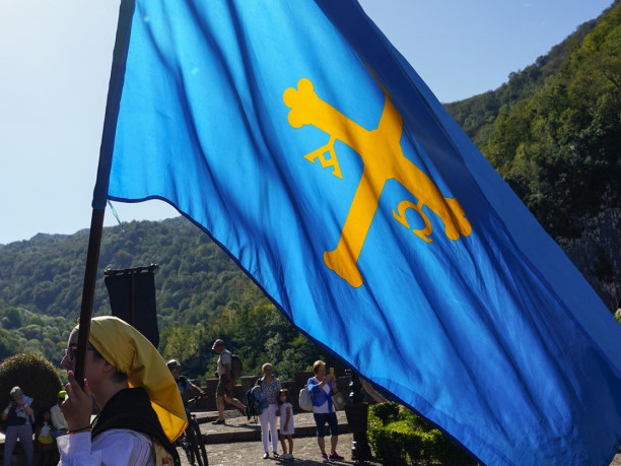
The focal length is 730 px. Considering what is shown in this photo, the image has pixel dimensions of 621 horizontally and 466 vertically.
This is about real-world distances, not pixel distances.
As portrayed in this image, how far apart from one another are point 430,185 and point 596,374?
1.01 m

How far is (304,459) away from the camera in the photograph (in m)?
12.5

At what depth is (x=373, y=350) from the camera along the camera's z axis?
302 centimetres

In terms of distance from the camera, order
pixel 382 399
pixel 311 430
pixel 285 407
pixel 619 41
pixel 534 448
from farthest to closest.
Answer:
pixel 619 41 > pixel 382 399 > pixel 311 430 > pixel 285 407 > pixel 534 448

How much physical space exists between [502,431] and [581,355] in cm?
42

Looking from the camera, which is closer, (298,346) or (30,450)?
(30,450)

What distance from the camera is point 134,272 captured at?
9.62 meters

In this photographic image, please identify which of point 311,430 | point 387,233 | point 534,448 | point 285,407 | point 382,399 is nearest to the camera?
point 534,448

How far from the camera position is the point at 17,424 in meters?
13.3

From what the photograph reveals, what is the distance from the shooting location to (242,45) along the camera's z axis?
3424mm

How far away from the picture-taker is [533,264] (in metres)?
2.88

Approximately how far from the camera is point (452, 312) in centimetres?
300

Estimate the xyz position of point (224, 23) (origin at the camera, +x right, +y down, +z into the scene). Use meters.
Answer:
(-0.40, -0.97, 3.43)

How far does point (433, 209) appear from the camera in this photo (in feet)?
10.2

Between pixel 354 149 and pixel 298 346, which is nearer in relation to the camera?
pixel 354 149

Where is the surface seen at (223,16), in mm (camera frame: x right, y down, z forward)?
(-402, -1003, 3420)

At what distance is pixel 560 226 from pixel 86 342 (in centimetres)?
7091

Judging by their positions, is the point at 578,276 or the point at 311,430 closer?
the point at 578,276

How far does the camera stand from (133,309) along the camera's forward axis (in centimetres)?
941

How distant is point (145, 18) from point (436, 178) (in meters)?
1.53

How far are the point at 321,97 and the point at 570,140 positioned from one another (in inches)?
2876

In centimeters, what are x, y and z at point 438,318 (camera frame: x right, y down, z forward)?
(54, 36, 301)

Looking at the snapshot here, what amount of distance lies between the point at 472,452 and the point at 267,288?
1.09 m
